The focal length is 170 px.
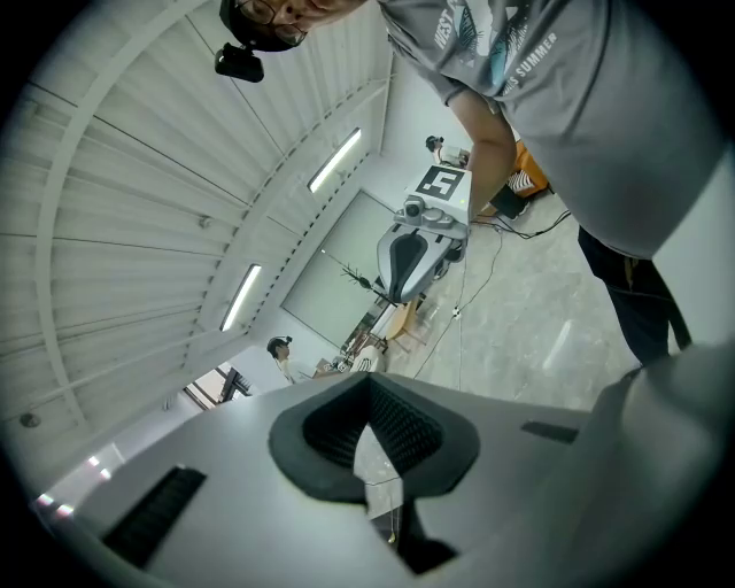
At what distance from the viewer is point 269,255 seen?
2.860 metres

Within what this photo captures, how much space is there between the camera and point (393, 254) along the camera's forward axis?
218mm

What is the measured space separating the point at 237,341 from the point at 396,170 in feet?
18.126

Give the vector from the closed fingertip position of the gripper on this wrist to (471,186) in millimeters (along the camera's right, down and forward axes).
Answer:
(121, -186, 68)

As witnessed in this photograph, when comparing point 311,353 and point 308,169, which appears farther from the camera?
point 311,353

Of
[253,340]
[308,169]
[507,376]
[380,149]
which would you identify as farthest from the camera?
[253,340]

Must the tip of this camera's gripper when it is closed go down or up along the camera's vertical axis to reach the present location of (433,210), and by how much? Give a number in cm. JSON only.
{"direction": "up", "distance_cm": 15.8}

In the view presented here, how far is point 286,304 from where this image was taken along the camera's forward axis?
4.042 meters

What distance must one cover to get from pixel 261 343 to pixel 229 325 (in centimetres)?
205.0

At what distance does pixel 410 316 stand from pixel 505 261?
145.7 centimetres

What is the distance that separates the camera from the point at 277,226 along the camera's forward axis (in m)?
2.523

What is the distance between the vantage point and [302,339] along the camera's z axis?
157.29 inches

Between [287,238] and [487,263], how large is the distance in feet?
11.069

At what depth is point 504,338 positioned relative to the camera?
47.53 inches

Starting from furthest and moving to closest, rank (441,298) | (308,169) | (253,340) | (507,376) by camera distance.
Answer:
(253,340) → (441,298) → (308,169) → (507,376)

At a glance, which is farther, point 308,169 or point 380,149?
point 380,149

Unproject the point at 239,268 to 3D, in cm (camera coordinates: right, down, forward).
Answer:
(-192.1, -36.1, 222.5)

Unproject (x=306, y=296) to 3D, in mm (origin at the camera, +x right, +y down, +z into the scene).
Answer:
(-1503, 110, 4037)

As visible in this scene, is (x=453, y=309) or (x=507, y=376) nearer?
(x=507, y=376)

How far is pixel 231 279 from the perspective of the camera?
2168mm

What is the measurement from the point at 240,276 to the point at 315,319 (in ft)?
6.836

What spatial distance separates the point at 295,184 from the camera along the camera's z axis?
2.196m

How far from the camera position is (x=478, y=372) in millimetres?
1250

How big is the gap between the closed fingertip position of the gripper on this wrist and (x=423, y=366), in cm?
226.8

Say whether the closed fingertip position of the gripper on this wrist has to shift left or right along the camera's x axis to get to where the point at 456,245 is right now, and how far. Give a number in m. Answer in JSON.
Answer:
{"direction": "right", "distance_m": 0.106}

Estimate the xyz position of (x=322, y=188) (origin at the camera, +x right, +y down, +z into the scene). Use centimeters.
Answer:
(-88.8, -199.0, 298.3)

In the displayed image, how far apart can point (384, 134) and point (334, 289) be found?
11.846 ft
